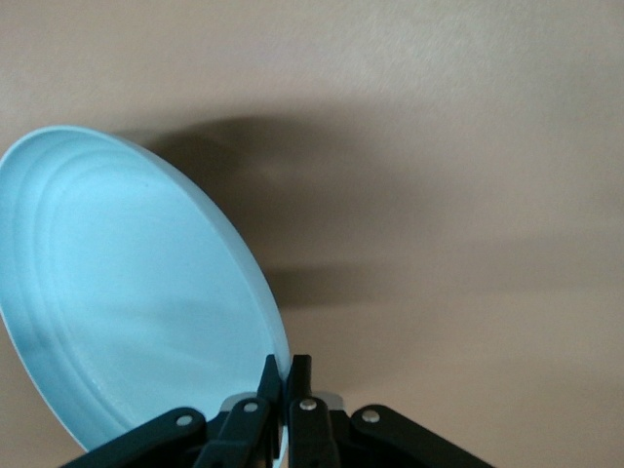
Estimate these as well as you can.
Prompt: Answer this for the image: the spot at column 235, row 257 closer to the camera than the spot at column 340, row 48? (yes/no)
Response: yes

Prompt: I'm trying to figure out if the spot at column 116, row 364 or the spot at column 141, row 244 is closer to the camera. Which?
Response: the spot at column 141, row 244

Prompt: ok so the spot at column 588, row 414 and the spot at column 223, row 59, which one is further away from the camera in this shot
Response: the spot at column 588, row 414

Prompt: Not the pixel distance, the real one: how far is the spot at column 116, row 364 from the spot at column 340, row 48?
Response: 20.6 centimetres

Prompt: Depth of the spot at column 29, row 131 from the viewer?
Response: 22.2 centimetres

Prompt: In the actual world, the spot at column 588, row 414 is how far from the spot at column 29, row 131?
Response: 41.7 centimetres

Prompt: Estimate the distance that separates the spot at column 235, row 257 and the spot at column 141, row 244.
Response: 6.1 centimetres

